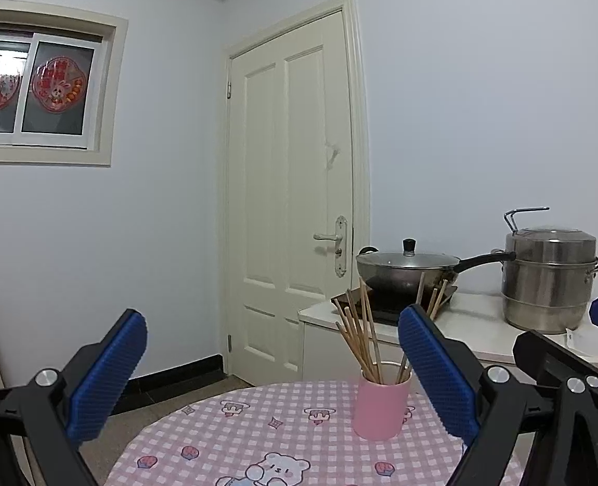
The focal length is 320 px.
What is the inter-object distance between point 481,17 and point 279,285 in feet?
4.991

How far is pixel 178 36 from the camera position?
1.555 metres

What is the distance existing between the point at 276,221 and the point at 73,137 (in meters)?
1.152

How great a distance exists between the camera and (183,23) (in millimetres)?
1563

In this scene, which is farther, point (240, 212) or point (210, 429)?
point (240, 212)

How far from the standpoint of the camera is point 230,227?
1.820 metres

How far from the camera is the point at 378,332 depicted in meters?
0.723

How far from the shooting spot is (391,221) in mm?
1196

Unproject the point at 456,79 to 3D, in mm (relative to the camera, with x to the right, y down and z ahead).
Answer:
(586, -575, 959)

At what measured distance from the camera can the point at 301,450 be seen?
0.405 m

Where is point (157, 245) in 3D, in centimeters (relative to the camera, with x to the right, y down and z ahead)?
(-75.6, 2.3, 161.0)

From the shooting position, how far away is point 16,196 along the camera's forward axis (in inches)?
40.39

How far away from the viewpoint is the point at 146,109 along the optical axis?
1486 mm

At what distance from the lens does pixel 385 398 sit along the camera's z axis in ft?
1.351

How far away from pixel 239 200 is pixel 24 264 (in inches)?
47.24

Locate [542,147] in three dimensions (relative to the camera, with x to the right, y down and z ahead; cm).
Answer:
(81.0, -28.9, 80.0)

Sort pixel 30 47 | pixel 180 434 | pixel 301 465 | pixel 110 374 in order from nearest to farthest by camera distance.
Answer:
pixel 110 374 → pixel 301 465 → pixel 180 434 → pixel 30 47

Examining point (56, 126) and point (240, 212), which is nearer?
point (56, 126)

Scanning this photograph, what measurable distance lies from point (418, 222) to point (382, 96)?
0.518m

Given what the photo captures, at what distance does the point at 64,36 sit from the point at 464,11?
1.930 metres

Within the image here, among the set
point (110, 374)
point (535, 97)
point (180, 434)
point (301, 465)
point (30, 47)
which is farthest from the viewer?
point (30, 47)

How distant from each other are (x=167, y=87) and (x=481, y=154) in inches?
63.39
